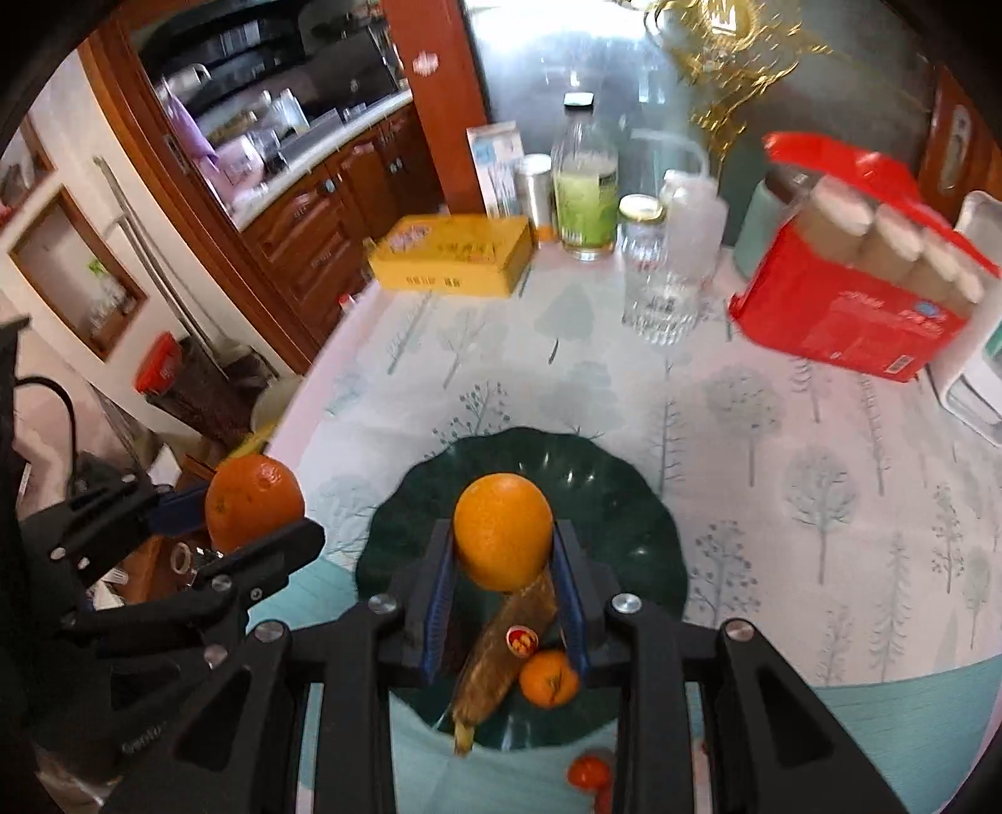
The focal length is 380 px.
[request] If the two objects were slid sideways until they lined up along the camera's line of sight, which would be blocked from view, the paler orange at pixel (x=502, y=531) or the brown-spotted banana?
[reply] The brown-spotted banana.
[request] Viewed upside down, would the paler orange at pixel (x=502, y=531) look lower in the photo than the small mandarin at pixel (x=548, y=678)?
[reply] Yes.
